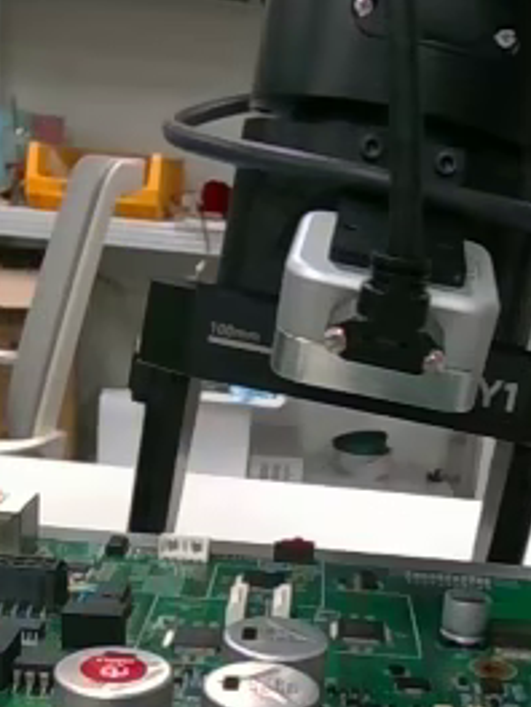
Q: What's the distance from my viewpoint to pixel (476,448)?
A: Its depth is about 112.0in.
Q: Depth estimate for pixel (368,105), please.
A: Looks like 10.4in.
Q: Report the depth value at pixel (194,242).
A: It's 98.3in away.
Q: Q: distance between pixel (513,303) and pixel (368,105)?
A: Straight line: 2.3in.
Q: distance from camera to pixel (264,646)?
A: Roughly 6.9in from the viewpoint.
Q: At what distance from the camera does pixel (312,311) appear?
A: The depth is 7.9in.
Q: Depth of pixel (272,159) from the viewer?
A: Somewhere near 10.3in.
